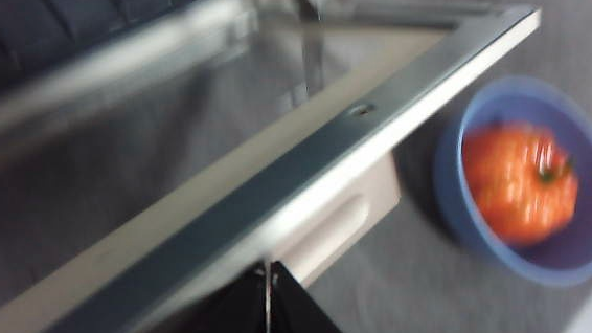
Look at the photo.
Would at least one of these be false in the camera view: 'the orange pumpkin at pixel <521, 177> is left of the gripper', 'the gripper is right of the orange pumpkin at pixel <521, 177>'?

yes

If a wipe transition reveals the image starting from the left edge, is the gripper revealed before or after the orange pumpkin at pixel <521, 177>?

before

